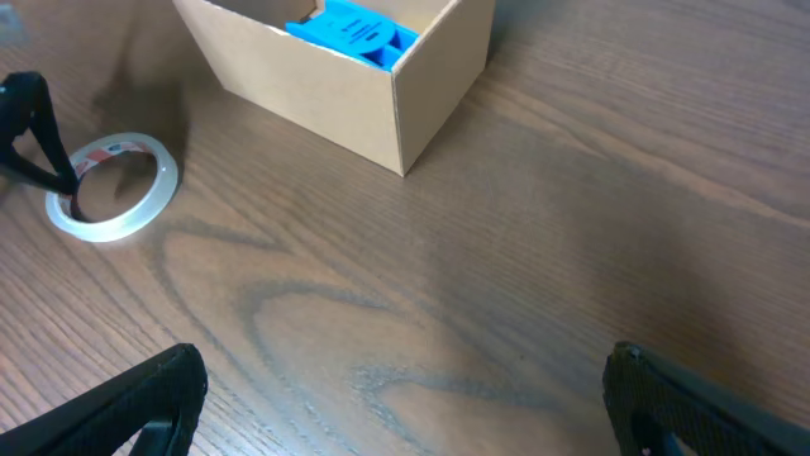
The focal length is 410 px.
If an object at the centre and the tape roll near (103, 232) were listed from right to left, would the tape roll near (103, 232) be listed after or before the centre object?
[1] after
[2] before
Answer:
1
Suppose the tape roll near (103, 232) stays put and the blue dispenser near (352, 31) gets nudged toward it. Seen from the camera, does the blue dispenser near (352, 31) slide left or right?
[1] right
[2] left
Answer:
2
